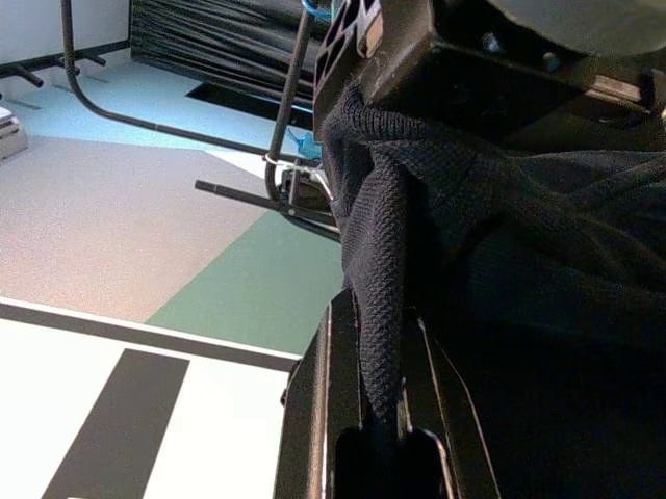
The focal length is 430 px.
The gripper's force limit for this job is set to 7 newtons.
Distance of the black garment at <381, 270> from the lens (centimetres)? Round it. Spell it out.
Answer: Seven centimetres
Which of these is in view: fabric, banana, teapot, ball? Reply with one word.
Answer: Fabric
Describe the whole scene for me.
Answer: A dark gripper at the bottom of the view is holding a piece of black knitted fabric, which fills much of the right side. Behind it are dark metal tubes and a floor or wall with blocks of pale blue, beige, green and white. A dark ribbed or pleated surface can be seen near the top.
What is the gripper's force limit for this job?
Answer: The gripper's force limit is 7 newtons.
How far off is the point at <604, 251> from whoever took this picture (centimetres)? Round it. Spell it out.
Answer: Ten centimetres
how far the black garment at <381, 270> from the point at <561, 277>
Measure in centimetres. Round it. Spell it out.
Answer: Five centimetres
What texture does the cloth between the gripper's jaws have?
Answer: A knitted, ribbed texture
